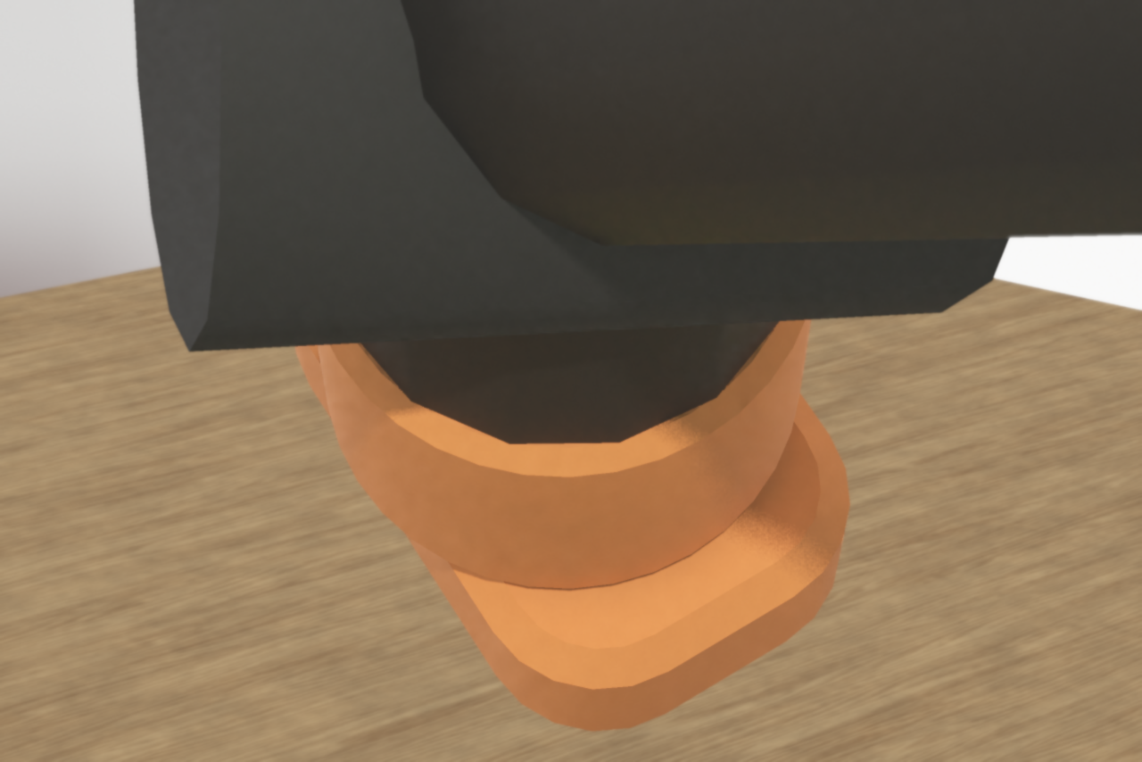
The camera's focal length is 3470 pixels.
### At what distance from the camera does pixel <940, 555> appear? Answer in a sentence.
Relative to the camera, pixel <940, 555> sits at a depth of 398.2 cm.

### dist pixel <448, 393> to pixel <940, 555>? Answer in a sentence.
From pixel <448, 393> to pixel <940, 555> it is 356.0 cm.

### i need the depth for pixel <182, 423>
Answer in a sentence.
Pixel <182, 423> has a depth from the camera of 449.5 cm.

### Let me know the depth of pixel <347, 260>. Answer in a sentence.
The z-distance from the camera to pixel <347, 260> is 37.9 cm.

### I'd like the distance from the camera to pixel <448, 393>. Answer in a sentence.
From the look of it, pixel <448, 393> is 45.5 cm from the camera.

